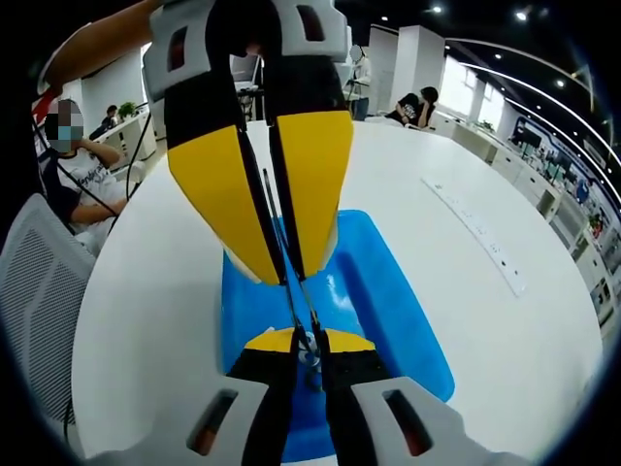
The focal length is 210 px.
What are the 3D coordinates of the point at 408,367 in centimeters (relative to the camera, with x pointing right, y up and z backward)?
(6.8, -9.2, -11.3)

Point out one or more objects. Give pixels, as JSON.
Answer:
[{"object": "tweezers", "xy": [281, 228]}]

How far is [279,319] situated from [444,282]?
0.589ft

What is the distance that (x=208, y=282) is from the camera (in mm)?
177

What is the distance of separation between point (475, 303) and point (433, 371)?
0.456 feet

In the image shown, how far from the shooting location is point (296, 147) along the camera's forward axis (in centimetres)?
5.1

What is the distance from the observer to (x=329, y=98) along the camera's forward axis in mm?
48

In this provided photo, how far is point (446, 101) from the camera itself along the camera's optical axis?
2.947 m

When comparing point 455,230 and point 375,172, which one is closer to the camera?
point 455,230

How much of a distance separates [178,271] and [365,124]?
0.724 metres

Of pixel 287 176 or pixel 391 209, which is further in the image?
pixel 391 209

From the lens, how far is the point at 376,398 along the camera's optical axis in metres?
0.049

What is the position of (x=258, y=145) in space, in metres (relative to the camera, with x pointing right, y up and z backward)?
(-0.124, 0.212, -0.427)

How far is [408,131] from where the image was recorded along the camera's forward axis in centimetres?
67.4

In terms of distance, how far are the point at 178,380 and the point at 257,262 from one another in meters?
0.147

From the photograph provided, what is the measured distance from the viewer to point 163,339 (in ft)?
0.418

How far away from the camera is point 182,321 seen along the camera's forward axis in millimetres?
143
